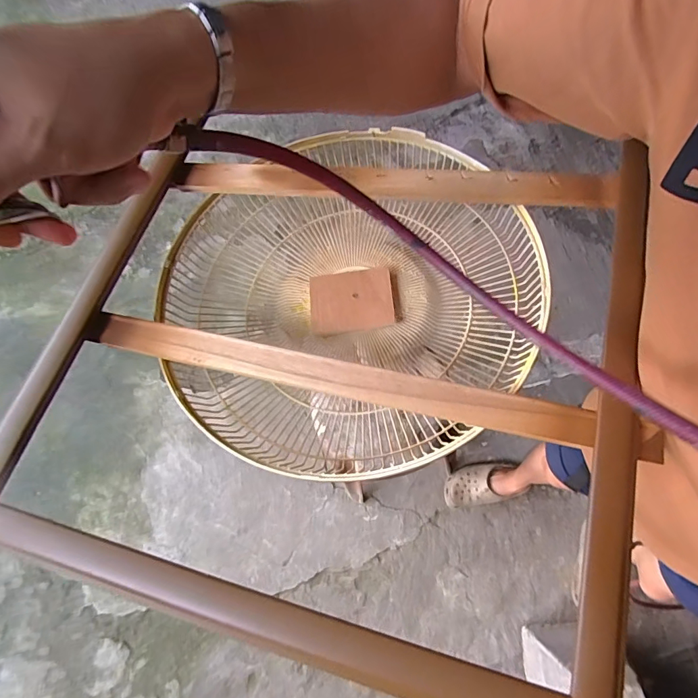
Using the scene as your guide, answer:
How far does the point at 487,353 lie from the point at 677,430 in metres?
0.268

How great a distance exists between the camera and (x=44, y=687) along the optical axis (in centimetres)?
124.6

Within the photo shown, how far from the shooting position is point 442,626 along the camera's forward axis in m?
1.168

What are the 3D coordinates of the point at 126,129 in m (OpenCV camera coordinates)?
(-0.102, -0.102, 0.211)

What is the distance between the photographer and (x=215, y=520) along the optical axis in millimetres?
1352

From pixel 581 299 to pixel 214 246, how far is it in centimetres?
133.9

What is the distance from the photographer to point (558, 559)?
120.2cm

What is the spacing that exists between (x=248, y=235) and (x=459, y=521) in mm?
1035

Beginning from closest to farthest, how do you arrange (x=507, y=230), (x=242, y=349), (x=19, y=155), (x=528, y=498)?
1. (x=19, y=155)
2. (x=242, y=349)
3. (x=507, y=230)
4. (x=528, y=498)

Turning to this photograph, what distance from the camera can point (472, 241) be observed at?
0.559 metres

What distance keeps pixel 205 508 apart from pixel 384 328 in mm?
1086

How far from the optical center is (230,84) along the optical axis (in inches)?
9.21

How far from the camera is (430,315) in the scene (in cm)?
53.8

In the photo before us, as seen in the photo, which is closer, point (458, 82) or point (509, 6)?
point (509, 6)

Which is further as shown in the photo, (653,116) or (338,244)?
(338,244)

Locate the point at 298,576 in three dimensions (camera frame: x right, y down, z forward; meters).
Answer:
(-0.133, 0.637, 1.267)

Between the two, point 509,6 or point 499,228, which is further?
point 499,228

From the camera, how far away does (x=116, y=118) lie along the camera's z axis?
20.5 centimetres

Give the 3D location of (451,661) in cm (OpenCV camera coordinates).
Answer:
(7.8, 23.2, 32.6)

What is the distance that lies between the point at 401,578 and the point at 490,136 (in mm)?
1696

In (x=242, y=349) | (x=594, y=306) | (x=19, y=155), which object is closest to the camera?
(x=19, y=155)

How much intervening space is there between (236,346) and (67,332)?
168 mm

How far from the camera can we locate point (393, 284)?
0.548 m
